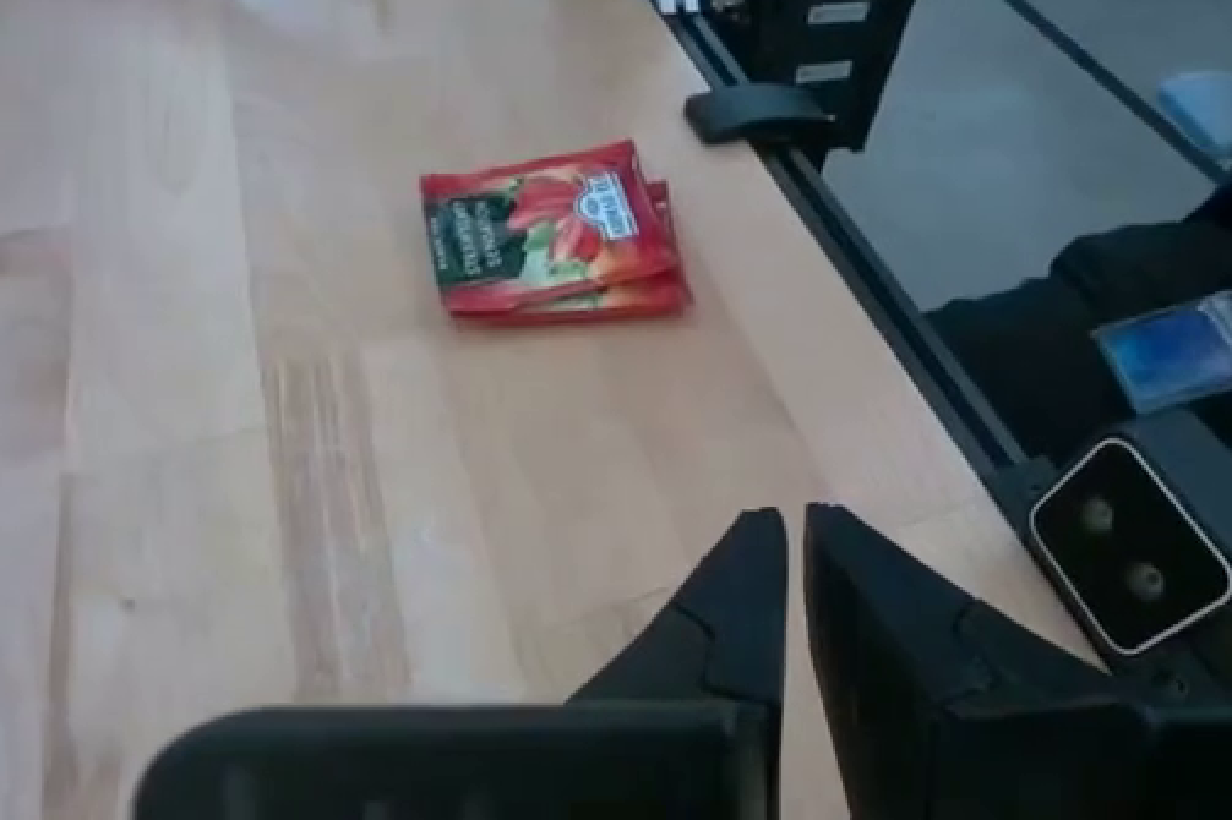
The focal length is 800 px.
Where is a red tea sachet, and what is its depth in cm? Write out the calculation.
Location: (544, 223)
Edge pixels: (432, 249), (655, 212)
Apparent size = sqrt((655 - 432)**2 + (249 - 212)**2) = 226 px
True size ~ 7.2 cm
Depth = focal length * true size / apparent size = 800 * 7.2 / 226 = 25.5 cm
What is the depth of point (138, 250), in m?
0.25
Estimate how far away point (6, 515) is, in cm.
19.1
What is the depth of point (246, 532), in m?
0.20
